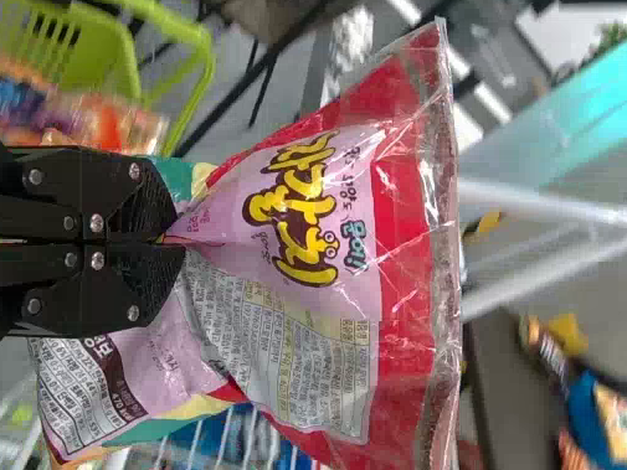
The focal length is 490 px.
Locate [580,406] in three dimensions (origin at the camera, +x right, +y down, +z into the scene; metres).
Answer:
(0.714, 0.460, 1.253)

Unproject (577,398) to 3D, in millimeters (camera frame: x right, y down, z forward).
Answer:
(715, 445, 1267)

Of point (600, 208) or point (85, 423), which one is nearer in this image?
point (85, 423)

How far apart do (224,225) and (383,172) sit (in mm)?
53

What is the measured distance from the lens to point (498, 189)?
0.38 metres

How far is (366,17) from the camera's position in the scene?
3.87 metres

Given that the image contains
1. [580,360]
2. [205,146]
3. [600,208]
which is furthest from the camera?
[205,146]

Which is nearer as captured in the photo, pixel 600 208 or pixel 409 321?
pixel 409 321

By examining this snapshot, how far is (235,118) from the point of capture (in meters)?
2.19

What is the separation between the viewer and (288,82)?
8.689 feet

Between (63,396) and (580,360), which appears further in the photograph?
(580,360)

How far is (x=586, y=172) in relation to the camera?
1.74 m

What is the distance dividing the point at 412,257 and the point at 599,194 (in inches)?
72.52

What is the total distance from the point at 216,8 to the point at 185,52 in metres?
0.55

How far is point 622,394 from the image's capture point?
1.33 meters

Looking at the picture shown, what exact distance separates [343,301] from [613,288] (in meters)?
1.61

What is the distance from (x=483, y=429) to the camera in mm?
1007

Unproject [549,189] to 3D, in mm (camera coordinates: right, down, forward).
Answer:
(926, -181, 1861)

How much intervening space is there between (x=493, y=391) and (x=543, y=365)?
27.6 cm

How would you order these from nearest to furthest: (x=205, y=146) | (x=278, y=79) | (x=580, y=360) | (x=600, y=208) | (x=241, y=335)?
(x=241, y=335) < (x=600, y=208) < (x=580, y=360) < (x=205, y=146) < (x=278, y=79)

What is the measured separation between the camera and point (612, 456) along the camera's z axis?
44.88 inches

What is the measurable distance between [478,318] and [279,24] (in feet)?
4.26

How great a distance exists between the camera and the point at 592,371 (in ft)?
4.55
